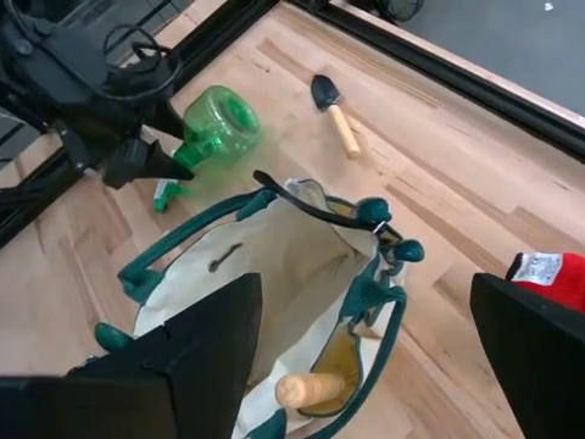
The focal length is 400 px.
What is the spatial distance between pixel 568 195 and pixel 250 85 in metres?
0.44

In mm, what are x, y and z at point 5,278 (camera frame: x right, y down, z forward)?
(-423, 88, 631)

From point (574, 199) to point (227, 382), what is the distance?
1.208 feet

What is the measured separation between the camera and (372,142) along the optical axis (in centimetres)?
45.5

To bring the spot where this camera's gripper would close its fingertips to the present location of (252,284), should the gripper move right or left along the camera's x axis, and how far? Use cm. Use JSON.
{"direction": "left", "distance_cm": 3.2}

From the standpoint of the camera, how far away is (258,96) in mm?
574

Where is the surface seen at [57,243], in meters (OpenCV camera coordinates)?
(-0.341, 0.035, 0.616)

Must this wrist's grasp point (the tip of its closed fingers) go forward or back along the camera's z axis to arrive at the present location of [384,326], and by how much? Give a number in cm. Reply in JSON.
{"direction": "forward", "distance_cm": 14.2}

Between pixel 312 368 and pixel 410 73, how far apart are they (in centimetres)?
38.1

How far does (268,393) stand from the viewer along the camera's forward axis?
0.25 m

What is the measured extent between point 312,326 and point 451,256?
17.2cm

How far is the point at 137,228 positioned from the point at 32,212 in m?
0.23

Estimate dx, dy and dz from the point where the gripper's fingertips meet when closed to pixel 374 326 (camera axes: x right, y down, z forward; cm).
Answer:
(3.0, 5.0, 14.1)

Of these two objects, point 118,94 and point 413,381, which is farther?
point 118,94

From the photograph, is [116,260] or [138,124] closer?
[138,124]

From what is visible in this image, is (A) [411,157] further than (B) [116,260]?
No

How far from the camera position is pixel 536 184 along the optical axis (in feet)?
1.14

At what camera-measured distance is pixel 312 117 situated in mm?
511

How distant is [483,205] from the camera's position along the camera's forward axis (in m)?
0.36

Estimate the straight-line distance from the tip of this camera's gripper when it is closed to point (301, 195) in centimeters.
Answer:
18.1

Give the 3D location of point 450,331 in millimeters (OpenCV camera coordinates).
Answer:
(138, 98, 330)

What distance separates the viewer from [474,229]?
1.173 ft

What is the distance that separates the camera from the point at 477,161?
38.6 cm

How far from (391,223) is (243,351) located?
0.33 meters

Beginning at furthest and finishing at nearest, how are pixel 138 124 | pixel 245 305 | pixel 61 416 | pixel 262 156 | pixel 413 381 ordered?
1. pixel 262 156
2. pixel 138 124
3. pixel 413 381
4. pixel 245 305
5. pixel 61 416

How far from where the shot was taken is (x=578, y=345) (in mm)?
62

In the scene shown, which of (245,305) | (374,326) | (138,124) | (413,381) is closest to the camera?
(245,305)
